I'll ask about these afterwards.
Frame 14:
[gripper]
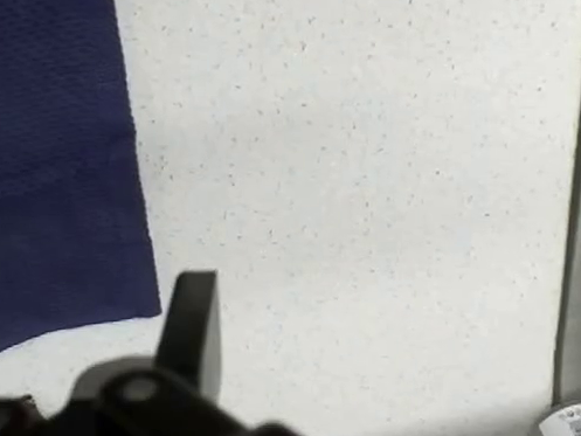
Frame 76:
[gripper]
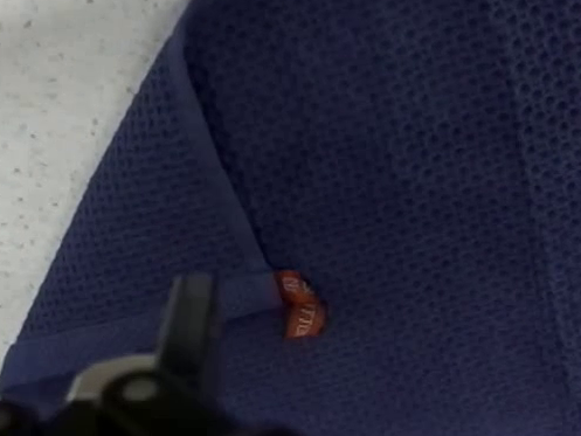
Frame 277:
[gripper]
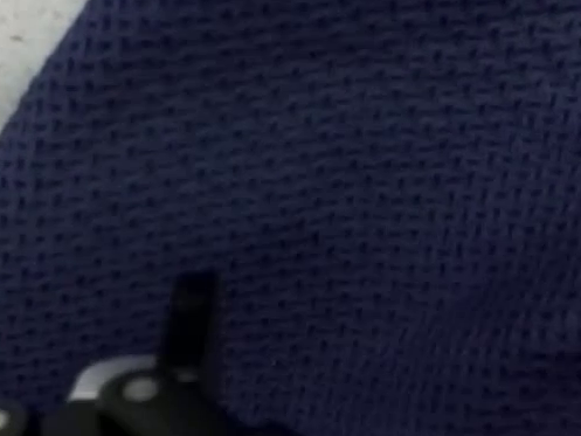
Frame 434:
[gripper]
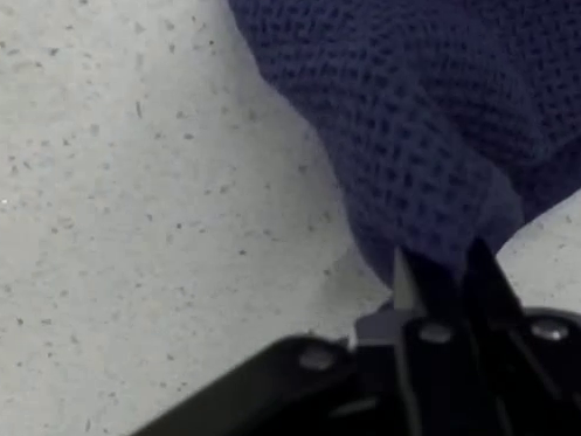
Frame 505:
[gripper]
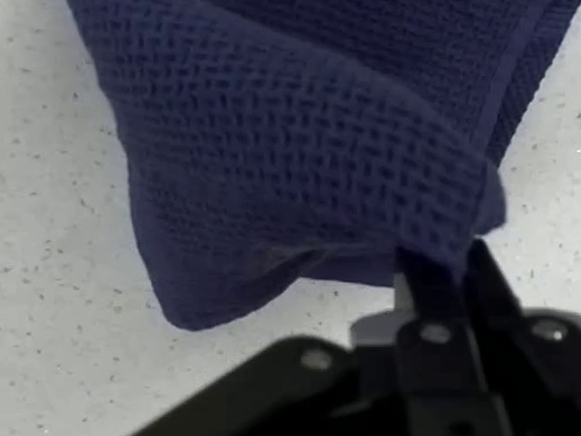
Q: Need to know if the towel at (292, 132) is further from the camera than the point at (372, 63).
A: Nope
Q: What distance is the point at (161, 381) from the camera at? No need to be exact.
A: Around 0.39 m.
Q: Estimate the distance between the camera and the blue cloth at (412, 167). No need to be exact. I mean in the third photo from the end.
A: It's 0.18 m away.
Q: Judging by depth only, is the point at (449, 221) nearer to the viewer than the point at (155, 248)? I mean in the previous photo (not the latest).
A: Yep
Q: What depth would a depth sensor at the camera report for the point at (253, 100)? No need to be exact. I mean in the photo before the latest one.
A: Somewhere near 0.25 m.
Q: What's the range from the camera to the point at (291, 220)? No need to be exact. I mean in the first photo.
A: About 0.57 m from the camera.
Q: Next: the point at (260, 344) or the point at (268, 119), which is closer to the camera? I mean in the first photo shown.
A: The point at (268, 119) is the nearer one.
